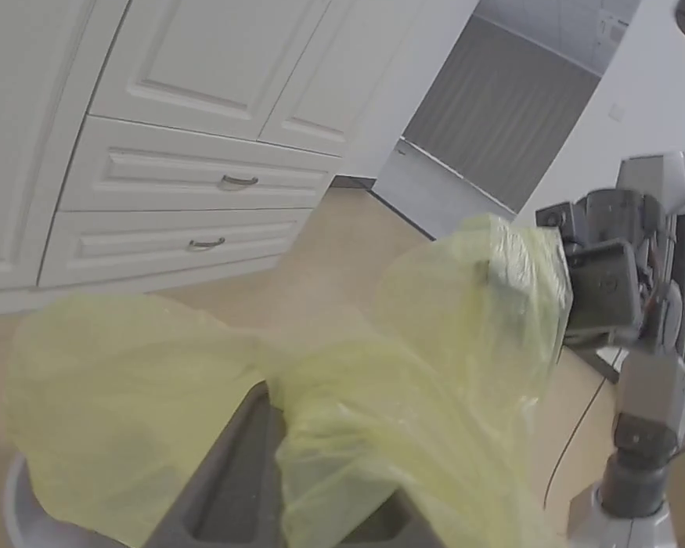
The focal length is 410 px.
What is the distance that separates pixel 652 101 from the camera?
1.83m

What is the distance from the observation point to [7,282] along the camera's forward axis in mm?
583

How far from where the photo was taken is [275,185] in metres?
1.01

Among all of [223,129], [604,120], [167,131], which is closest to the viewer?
[167,131]

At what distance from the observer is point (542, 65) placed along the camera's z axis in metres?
5.34

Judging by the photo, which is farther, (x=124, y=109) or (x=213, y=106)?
(x=213, y=106)

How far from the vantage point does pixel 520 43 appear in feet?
17.72

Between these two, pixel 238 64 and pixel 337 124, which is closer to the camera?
pixel 238 64

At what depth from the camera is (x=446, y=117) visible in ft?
19.16

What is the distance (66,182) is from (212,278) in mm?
584

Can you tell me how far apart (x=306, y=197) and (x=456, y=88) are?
576.2cm

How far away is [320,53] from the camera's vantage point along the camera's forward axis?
2.568 feet

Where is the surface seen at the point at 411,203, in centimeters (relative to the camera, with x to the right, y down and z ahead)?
(57.1, -56.8, 330.5)

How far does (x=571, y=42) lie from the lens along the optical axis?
182.76 inches

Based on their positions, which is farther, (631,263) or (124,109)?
(124,109)

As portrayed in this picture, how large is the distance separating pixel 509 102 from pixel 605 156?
4.30 metres

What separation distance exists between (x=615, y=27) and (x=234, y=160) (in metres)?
4.97

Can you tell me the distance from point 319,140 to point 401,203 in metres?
2.14

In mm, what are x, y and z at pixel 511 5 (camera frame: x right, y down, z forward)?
(2484, -3564, 4654)

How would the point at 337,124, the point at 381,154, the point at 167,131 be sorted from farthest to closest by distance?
the point at 381,154
the point at 337,124
the point at 167,131

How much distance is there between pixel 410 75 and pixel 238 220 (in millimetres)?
1792

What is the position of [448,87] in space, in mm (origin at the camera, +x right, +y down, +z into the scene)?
(1757, -2877, 5913)

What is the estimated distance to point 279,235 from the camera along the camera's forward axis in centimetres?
121.6
